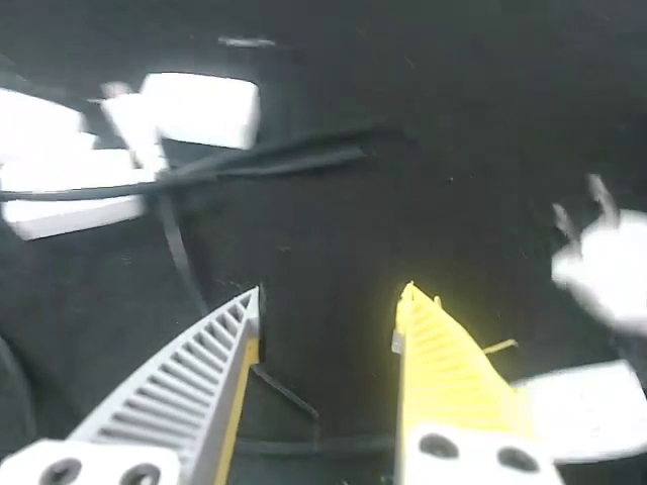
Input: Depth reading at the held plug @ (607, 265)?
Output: 12.6 cm
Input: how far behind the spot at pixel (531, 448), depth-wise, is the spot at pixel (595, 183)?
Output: 17.9 cm
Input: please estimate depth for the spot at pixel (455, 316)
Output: 20.7 cm
